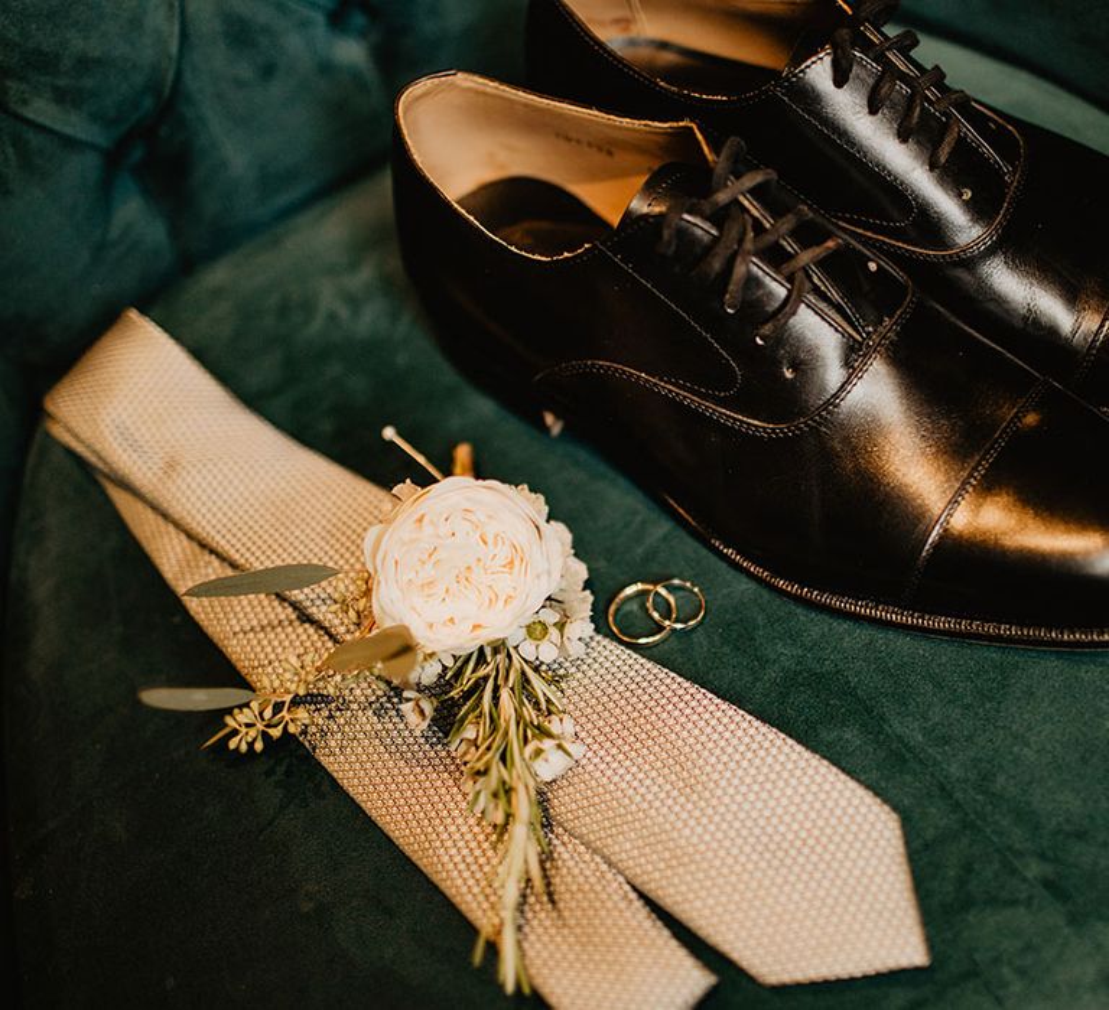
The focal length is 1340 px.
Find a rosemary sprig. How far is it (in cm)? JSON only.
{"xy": [507, 775], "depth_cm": 40.2}
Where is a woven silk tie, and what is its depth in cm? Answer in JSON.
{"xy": [631, 716], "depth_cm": 43.5}
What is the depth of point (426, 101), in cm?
49.2
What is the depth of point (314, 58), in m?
0.553
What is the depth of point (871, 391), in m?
0.438
